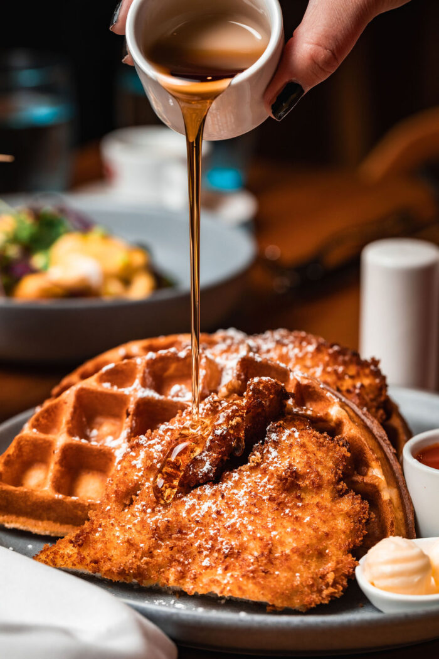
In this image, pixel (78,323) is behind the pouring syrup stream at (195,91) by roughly 0.231 meters.
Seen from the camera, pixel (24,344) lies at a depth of 0.720 meters.
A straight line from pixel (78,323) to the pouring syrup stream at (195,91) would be 0.259 meters long.
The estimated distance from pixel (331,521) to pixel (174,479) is 0.067 meters.
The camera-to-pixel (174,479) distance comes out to 0.492 meters.
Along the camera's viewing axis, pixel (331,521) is 0.475 meters out.
